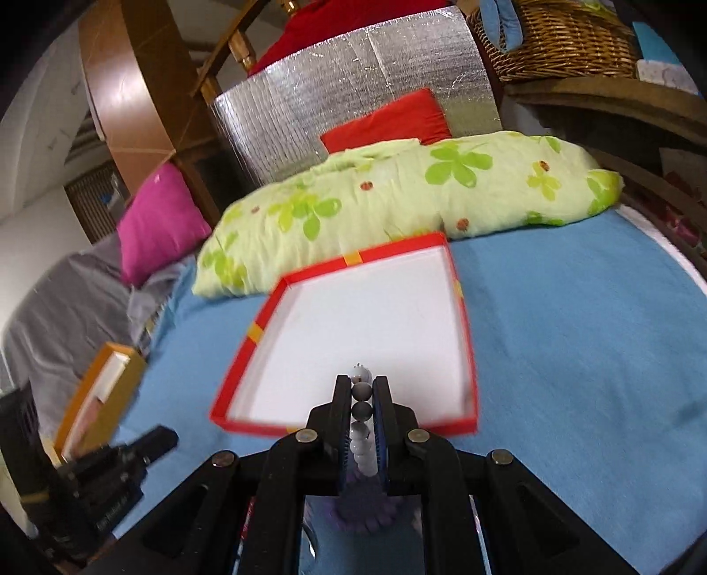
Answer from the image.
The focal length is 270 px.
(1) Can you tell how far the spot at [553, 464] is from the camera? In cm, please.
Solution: ~13.1 cm
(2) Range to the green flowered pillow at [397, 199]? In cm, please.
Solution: ~34.5 cm
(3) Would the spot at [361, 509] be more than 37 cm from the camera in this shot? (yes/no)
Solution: no
